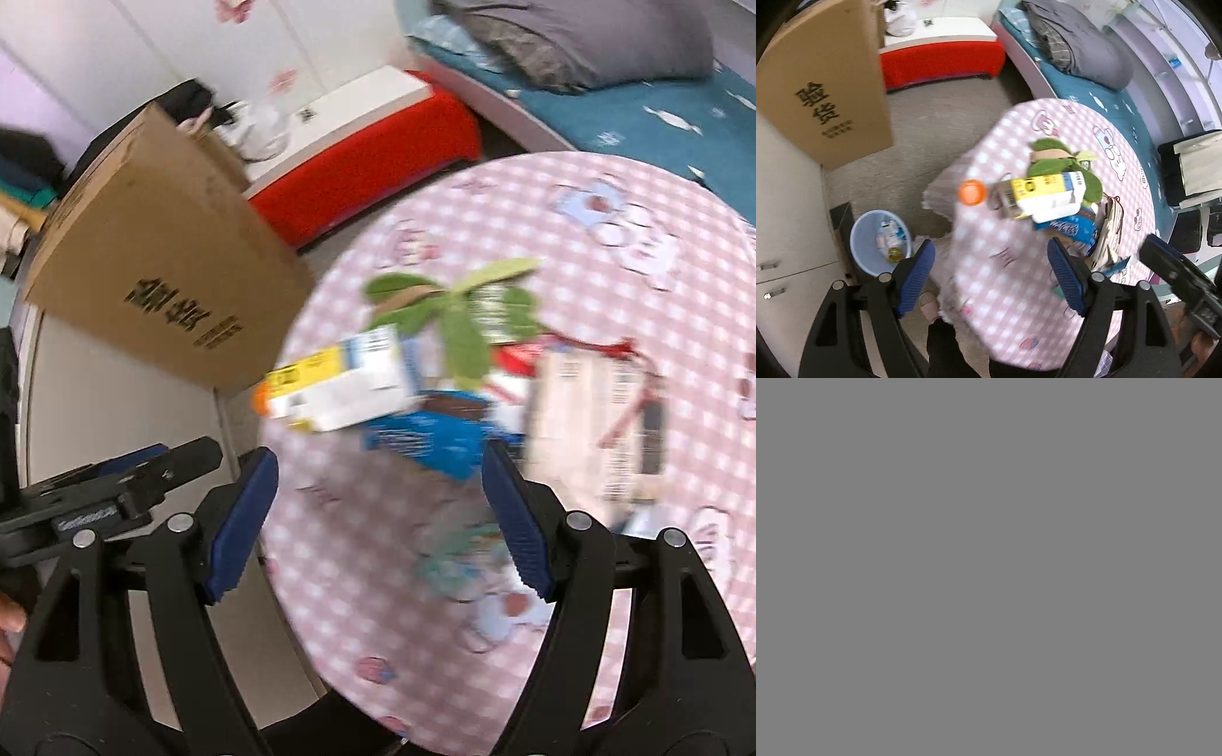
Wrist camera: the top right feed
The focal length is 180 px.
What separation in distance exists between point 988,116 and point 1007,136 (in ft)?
3.000

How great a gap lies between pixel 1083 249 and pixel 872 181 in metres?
0.939

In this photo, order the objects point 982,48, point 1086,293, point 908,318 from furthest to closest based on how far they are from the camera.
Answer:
point 982,48 > point 908,318 > point 1086,293

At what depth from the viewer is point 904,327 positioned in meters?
0.672

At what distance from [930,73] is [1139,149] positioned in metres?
1.484

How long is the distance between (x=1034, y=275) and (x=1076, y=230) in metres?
0.081

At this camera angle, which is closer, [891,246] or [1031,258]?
[1031,258]

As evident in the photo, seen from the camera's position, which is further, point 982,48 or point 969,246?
point 982,48

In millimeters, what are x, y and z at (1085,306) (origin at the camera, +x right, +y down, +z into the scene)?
(42, 49, 60)

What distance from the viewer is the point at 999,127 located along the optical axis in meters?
0.241

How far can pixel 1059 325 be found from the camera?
0.212 metres

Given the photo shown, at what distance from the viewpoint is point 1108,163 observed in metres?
0.314

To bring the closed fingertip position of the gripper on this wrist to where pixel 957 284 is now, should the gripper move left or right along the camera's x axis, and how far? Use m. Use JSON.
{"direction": "left", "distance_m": 0.039}

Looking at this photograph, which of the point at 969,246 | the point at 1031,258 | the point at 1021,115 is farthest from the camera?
the point at 1021,115

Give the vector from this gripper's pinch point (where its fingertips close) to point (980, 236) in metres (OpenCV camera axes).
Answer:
(-0.011, 0.014, 0.075)

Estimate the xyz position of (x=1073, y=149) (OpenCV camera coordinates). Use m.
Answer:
(0.143, -0.078, 0.281)

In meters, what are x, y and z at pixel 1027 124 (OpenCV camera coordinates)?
(0.058, -0.109, 0.259)

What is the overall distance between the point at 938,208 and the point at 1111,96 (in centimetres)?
136.6

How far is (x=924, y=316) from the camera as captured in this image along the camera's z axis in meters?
0.724

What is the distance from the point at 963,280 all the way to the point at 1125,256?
0.342m

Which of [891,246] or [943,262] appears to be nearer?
[943,262]

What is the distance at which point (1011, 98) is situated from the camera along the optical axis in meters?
1.146

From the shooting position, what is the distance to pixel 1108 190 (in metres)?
0.296

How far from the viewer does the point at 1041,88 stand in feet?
2.651

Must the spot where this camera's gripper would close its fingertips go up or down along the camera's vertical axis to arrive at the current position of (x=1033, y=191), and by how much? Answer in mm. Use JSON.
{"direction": "up", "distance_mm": 38}

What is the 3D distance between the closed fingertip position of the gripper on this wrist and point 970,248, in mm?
77

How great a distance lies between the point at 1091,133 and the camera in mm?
312
